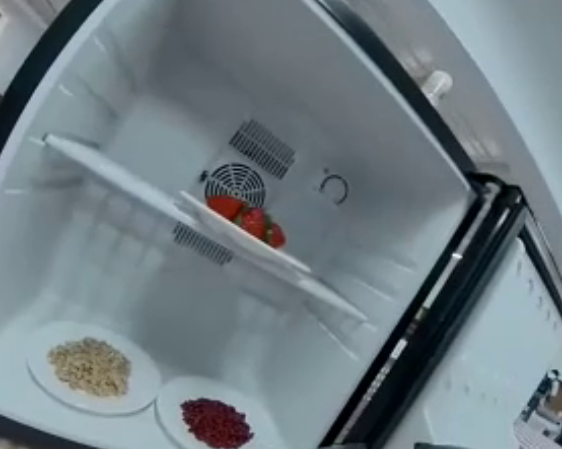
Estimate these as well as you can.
Operator: Work out how far point (x=313, y=307) is from the camera's viewpoint.
Robot: around 0.447m
Operator: Work out how far point (x=331, y=350) is from the camera's viewpoint.
Robot: around 0.361m
Operator: Work out how far point (x=281, y=118) is from the camera's viewpoint.
Robot: around 0.446m
Operator: Work out how far point (x=289, y=334) is from the camera's viewpoint.
Robot: around 0.463m
